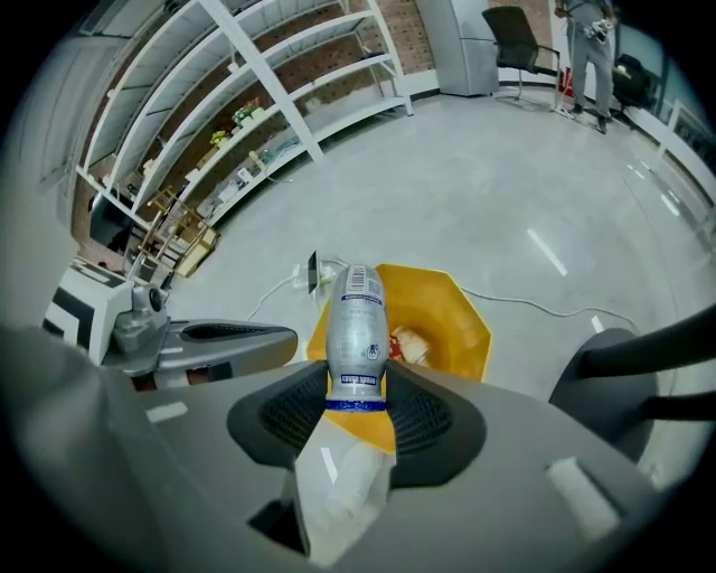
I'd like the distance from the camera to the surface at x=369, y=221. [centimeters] About 72.5cm.
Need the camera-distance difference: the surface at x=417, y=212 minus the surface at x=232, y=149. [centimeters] My estimate is -72.7cm.
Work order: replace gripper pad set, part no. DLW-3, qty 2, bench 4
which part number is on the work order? The part number is DLW-3.
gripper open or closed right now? It's closed on a bottle.
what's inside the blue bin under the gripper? The bin is yellow, with some crumpled-looking red and white stuff inside.
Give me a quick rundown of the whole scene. Fisheye view of a room with a glossy grey floor, where a dark gripper has a clear bottle with a blue cap over a yellow bin. White shelving with plants and assorted items stands against a brick wall on the left. At the back there's an office chair, a grey cabinet and a person standing.
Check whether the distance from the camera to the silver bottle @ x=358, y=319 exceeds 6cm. yes
